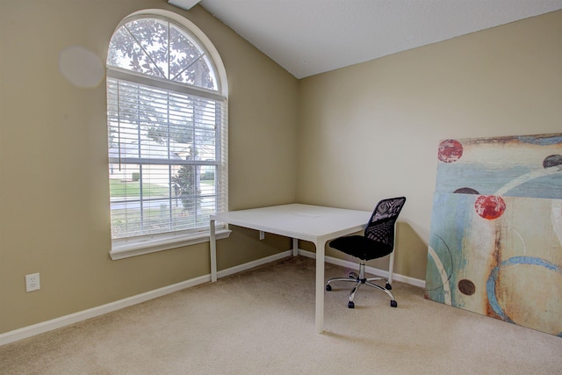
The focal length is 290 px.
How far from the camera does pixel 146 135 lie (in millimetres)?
2492

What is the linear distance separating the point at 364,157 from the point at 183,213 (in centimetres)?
198

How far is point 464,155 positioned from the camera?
2.51m

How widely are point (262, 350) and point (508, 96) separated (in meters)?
2.67

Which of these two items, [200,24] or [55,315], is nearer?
[55,315]

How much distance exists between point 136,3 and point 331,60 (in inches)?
74.9

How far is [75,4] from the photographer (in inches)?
81.1

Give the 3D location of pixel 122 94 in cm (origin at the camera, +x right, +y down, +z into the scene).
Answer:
(-127, -75, 235)

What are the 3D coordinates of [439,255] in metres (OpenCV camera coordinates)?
(1.38, 0.59, 2.54)

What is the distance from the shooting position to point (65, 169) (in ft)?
6.81

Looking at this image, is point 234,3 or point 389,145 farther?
point 389,145

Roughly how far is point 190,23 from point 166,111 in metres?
0.84

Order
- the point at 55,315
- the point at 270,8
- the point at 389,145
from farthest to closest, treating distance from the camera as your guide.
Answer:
1. the point at 389,145
2. the point at 270,8
3. the point at 55,315

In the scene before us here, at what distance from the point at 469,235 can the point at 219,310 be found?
6.99 feet

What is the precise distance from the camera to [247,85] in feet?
10.4

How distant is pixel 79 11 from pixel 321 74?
240cm

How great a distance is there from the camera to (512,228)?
7.28 feet

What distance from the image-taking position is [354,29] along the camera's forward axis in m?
2.60

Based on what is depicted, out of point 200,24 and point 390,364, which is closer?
point 390,364

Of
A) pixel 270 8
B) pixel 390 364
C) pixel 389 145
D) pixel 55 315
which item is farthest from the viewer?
pixel 389 145

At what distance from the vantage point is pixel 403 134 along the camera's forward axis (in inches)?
114

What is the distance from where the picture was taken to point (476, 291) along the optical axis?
2346 millimetres

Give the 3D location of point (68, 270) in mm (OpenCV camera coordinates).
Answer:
(-1553, 611, 2143)
